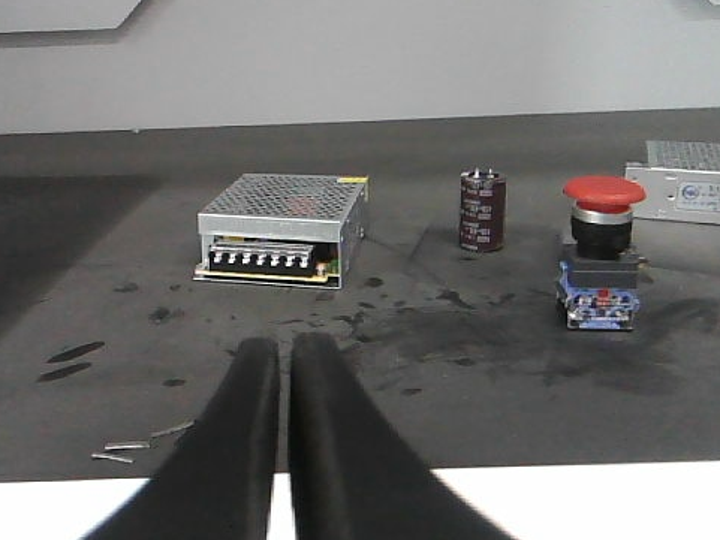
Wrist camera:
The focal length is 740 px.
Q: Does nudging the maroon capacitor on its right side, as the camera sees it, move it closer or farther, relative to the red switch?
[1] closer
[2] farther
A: 2
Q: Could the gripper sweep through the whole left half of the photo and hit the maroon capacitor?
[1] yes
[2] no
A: 2
